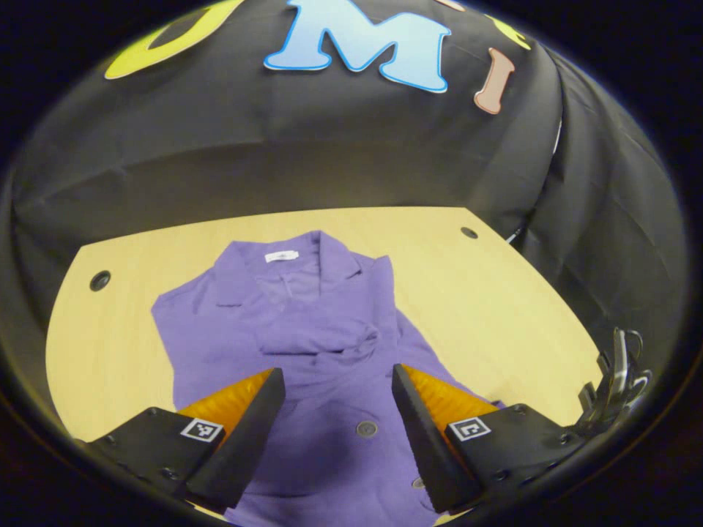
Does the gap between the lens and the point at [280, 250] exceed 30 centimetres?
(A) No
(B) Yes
B
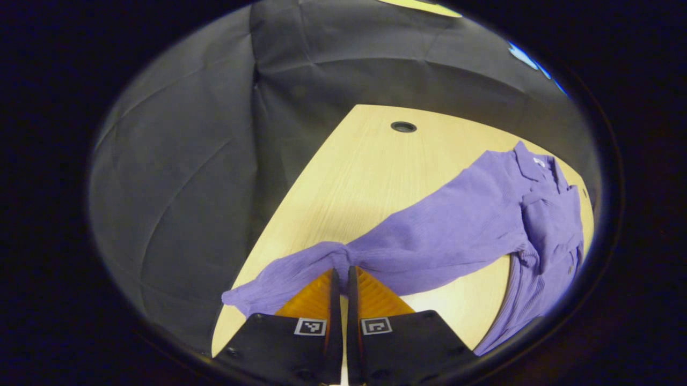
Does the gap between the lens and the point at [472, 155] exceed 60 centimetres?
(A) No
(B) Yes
A
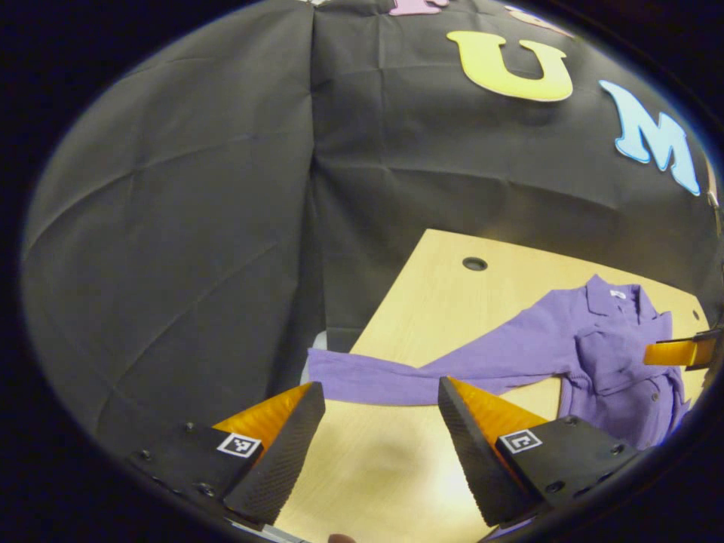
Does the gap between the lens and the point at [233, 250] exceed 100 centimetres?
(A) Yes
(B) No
B
